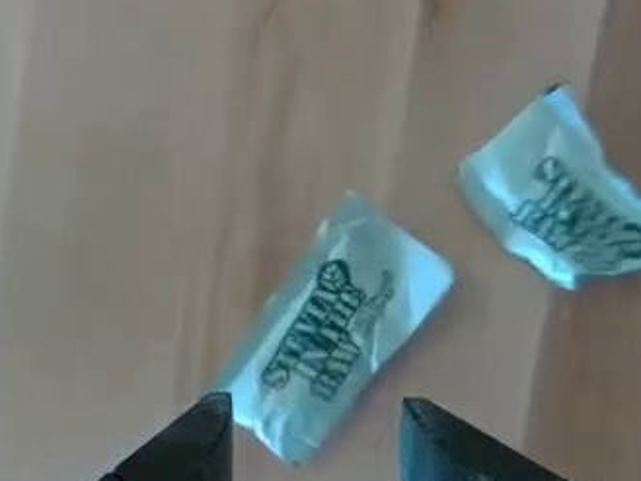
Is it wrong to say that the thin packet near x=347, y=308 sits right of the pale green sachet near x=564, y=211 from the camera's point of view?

Yes

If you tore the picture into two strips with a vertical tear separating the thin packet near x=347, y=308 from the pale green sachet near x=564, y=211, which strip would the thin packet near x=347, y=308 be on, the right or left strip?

Left

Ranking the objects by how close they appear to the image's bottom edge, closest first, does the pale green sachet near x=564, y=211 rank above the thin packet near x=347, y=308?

No

